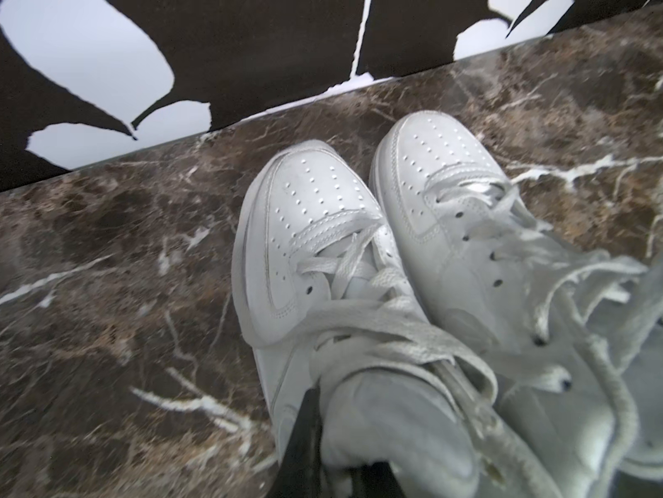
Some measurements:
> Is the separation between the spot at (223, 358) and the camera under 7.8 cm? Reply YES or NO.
NO
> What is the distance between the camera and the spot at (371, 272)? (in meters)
0.124 m
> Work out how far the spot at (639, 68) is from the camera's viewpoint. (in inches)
11.5 in
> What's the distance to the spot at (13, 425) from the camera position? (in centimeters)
16.8 cm
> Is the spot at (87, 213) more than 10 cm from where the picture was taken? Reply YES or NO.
YES
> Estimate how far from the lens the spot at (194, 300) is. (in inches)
7.7 in
